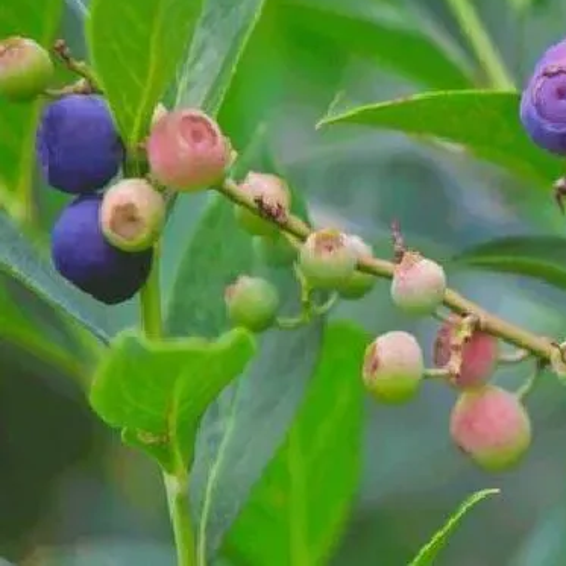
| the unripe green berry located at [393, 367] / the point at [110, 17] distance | 61mm |
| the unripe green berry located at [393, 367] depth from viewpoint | 353mm |
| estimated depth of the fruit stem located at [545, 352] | 345mm |
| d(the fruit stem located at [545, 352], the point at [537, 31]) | 141mm |
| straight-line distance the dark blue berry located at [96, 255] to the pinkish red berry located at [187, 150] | 20mm |
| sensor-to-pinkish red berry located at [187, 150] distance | 329mm |
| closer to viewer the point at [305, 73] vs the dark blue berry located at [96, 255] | The dark blue berry located at [96, 255] |
